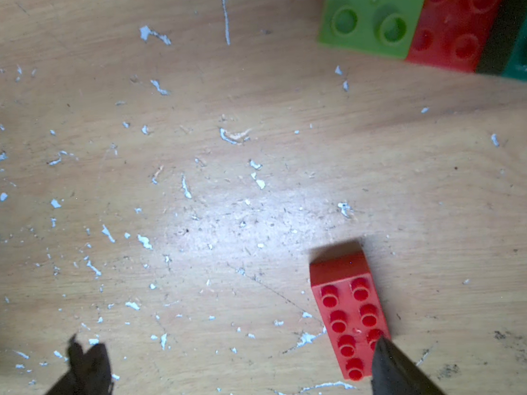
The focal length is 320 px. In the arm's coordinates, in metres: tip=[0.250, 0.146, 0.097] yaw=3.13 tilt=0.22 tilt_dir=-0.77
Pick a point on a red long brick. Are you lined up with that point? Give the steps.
Red long brick: pixel (350, 314)
Going straight down, the gripper lands at: (261, 220)
Offset right in the image ≈ 0.049 m
Offset up in the image ≈ -0.039 m
Image right, in the arm's axes = (cos(yaw), sin(yaw)) = (cos(3.13), sin(3.13)) = (-1.000, 0.012)
Image up, in the arm's axes = (-sin(yaw), cos(yaw)) = (-0.012, -1.000)
Move = offset right × image right + offset up × image up = 0.049 × (-1.000, 0.012) + (-0.039) × (-0.012, -1.000) = (-0.049, 0.040) m
Target = tip + move = (0.250, 0.146) + (-0.049, 0.040) = (0.201, 0.186) m
Distance to move = √((-0.049)² + 0.040²) = 0.063 m
Lined up (within 0.02 m)? 0.063 ≥ 0.02, so no
